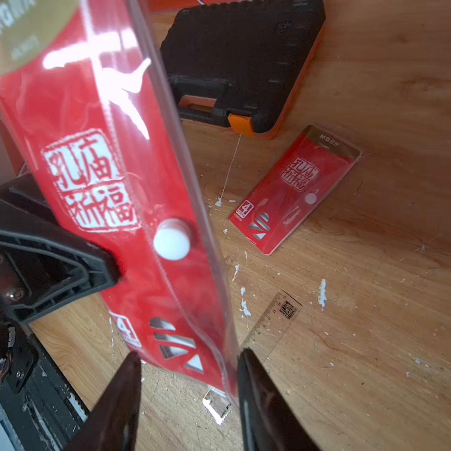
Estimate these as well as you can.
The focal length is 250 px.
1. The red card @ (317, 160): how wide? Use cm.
About 7.6 cm.
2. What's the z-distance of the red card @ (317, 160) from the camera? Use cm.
About 32.2 cm.
